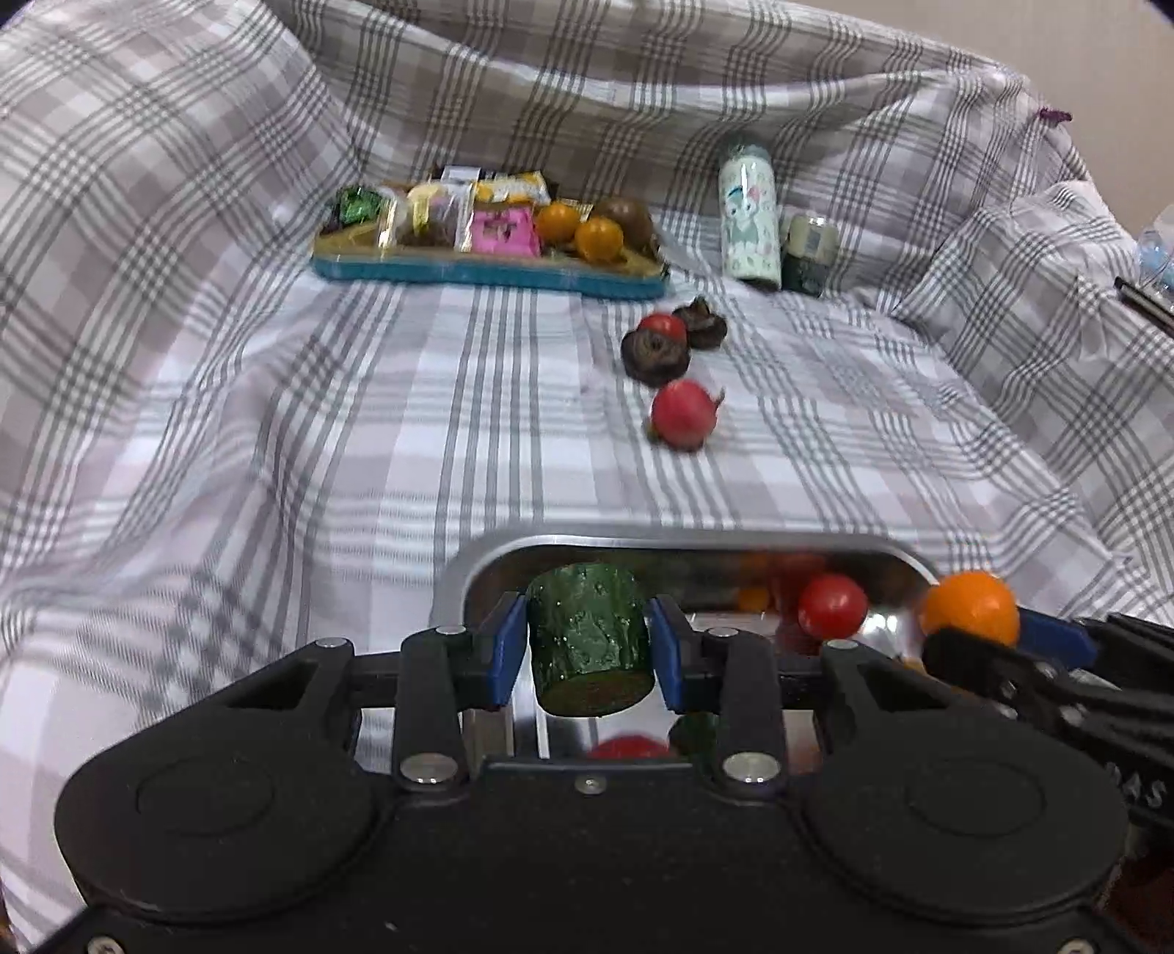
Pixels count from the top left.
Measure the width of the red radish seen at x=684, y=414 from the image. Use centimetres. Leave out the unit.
3.7
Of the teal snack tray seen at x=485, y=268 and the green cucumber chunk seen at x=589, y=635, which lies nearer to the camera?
green cucumber chunk
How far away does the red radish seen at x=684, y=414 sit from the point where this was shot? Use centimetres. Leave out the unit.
29.1
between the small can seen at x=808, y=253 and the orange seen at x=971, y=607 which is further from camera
small can
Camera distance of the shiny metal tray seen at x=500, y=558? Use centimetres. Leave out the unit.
21.3
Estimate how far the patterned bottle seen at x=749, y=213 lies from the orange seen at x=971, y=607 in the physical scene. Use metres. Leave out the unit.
0.496
